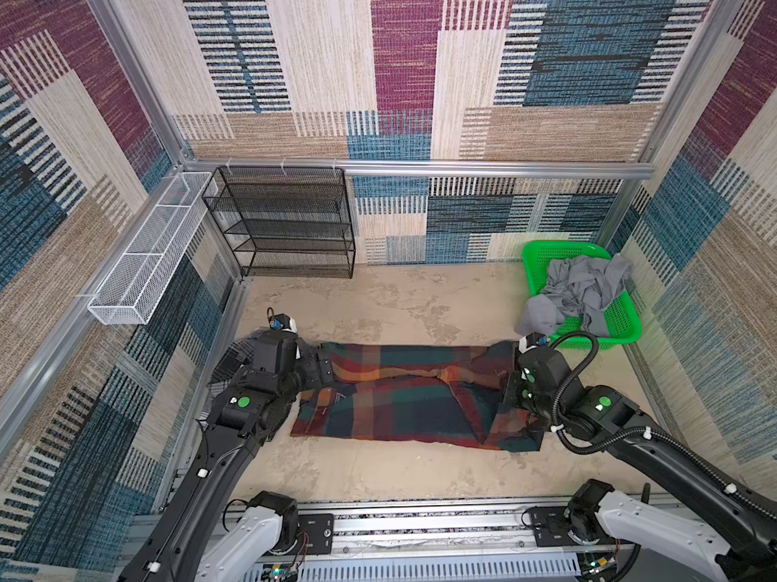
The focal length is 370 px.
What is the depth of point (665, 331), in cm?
93.7
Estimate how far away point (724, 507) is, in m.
0.427
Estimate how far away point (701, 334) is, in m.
0.822
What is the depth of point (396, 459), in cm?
85.1
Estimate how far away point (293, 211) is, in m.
1.104
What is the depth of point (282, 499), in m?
0.674
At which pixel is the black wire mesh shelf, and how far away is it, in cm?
(279, 221), 113.0 cm
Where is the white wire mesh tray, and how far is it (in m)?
(132, 291), 0.717 m
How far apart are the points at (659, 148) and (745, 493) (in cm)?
83.3
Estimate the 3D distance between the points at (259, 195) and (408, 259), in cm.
50.0
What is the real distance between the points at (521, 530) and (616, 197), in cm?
92.3
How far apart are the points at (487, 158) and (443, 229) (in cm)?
26.1
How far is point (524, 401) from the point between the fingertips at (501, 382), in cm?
12.6
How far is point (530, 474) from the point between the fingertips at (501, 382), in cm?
22.9
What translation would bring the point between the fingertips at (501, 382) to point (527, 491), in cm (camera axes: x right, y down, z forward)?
6.0, 24.1, 1.5
